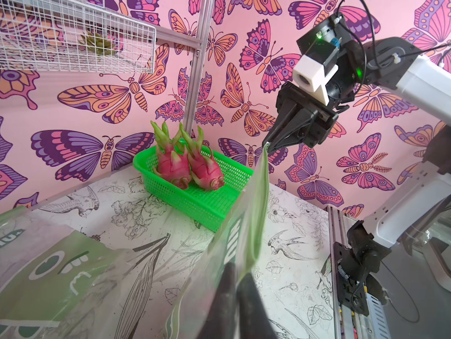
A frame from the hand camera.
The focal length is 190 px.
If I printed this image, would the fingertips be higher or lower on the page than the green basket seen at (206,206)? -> lower
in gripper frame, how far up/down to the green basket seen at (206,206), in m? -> down 0.203 m
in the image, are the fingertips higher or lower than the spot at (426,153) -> lower
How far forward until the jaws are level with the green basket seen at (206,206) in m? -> roughly 0.308 m
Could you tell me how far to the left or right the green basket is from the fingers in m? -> left 0.077 m
